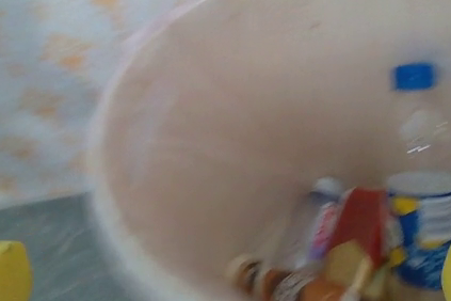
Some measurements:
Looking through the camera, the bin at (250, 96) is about 37cm away.
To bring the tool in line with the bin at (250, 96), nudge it right.
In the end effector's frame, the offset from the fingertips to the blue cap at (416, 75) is 13cm to the right, 4cm down and 22cm forward.
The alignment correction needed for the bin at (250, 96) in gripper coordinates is 1cm to the right and 8cm down.
